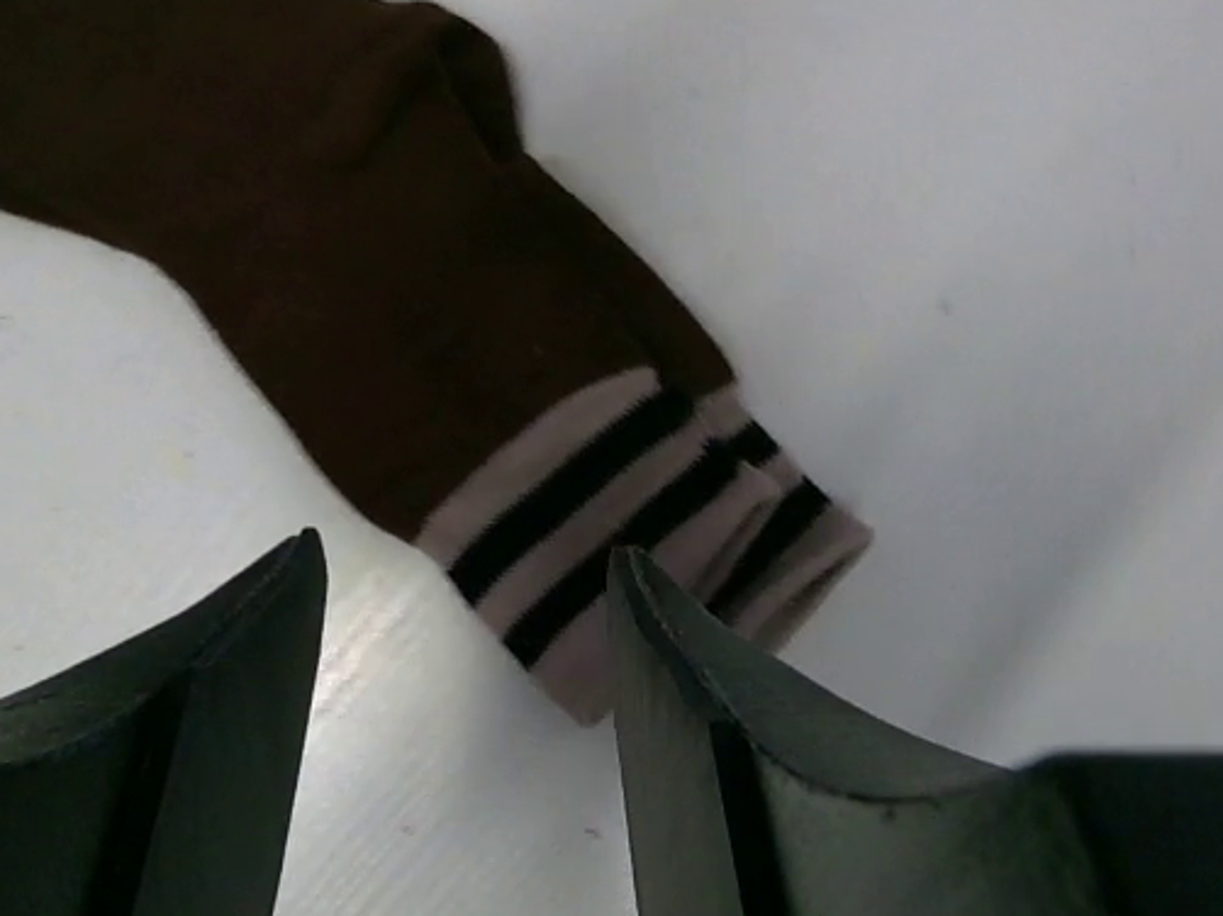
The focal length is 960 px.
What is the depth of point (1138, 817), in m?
0.03
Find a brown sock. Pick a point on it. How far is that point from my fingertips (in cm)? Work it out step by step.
Where the fingertips would meet: at (465, 565), depth ≈ 14.9 cm
Brown sock: at (303, 152), depth ≈ 23.9 cm
Ahead = object depth - fingertip depth = 23.9 - 14.9 = 9.0 cm
Right of the fingertips ≈ -4.4 cm
Down from the fingertips ≈ -9.3 cm
Distance = √(ahead² + right² + down²) = √(9.0² + (-4.4)² + (-9.3)²) = 13.7 cm
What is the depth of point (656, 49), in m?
0.24
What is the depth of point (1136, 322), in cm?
22.2
